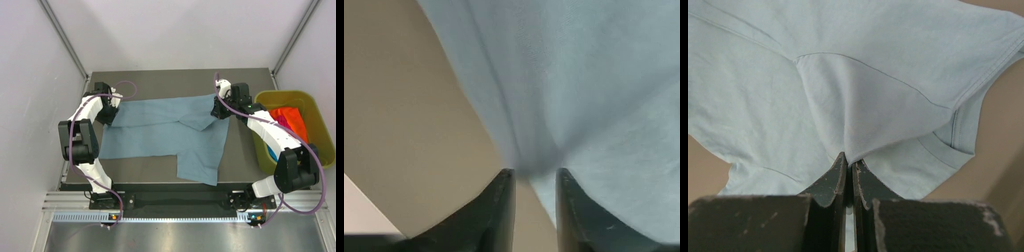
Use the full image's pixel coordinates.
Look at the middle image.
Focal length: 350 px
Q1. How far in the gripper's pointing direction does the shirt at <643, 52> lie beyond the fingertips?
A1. 2.0 inches forward.

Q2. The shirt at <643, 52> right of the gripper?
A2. Yes

